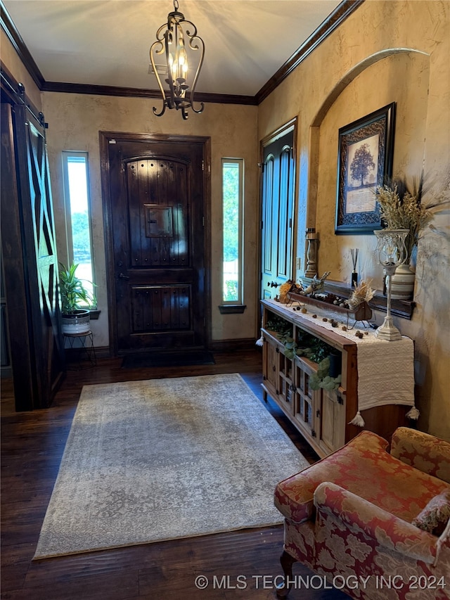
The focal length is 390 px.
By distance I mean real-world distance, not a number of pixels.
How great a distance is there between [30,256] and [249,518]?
8.33ft

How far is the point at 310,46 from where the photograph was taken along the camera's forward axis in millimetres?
3092

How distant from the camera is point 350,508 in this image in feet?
4.19

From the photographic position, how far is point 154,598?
157cm

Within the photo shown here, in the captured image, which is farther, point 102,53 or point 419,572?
point 102,53

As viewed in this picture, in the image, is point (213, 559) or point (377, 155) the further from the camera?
point (377, 155)

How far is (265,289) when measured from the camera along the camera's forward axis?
4648 mm

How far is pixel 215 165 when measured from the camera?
15.0ft

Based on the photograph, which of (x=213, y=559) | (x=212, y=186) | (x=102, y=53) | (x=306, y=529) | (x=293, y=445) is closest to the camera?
(x=306, y=529)

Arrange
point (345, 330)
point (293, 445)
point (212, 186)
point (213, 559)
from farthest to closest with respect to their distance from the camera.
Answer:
point (212, 186), point (293, 445), point (345, 330), point (213, 559)

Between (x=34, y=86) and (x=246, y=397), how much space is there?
368 centimetres

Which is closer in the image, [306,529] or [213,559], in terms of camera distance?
[306,529]

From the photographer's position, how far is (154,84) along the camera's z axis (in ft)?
13.5

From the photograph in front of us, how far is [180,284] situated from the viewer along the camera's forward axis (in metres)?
4.75

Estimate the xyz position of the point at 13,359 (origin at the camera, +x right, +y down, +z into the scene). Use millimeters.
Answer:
(-1756, 489, 3189)

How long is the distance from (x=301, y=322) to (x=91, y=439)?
171cm

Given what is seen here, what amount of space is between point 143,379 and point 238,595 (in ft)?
8.39

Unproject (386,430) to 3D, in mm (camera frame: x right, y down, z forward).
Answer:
(886, 718, 2115)

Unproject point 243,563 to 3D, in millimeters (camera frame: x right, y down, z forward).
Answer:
(84, 1185, 1735)

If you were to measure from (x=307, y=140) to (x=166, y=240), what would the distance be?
2.04m

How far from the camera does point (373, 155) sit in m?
2.51

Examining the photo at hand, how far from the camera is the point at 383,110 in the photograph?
2381 mm

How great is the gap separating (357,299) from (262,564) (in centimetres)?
141
